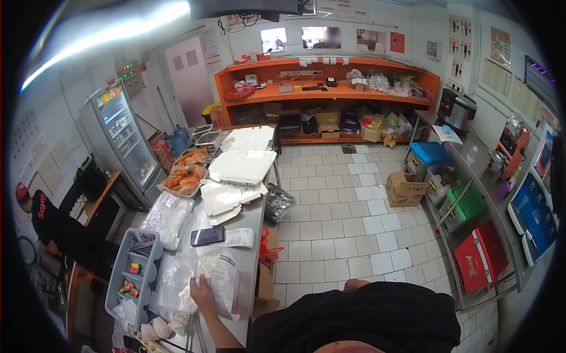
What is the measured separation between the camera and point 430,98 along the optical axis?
6.383ft

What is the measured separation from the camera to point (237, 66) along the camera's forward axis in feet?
6.940

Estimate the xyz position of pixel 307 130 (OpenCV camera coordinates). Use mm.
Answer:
(282, -595, 2521)

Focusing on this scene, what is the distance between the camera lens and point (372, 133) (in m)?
2.224

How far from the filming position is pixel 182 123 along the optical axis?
9.365 ft

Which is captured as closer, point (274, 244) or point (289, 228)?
point (274, 244)

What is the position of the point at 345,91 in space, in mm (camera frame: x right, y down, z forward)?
(723, -1018, 2041)

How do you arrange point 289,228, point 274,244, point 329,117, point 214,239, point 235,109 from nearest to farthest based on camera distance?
point 214,239 < point 274,244 < point 289,228 < point 235,109 < point 329,117

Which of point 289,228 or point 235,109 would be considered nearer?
point 289,228

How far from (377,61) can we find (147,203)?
11.695 feet

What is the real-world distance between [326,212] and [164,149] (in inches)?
89.40

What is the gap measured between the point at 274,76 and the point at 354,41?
1.431 m

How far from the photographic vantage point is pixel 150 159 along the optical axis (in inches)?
78.08

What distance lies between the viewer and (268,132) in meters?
1.300

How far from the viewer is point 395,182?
1.633 meters

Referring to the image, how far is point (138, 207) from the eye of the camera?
202.8 cm

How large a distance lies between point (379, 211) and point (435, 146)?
43.86 inches

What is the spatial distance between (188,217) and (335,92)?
2039 millimetres

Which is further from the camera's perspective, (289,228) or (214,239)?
(289,228)

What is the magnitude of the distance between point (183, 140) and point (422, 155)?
11.483ft

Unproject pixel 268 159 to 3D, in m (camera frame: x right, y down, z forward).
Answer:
(-0.109, -0.076, 1.029)

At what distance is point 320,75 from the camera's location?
8.060 ft

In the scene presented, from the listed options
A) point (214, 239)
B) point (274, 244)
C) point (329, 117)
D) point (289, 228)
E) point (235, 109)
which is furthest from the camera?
point (329, 117)
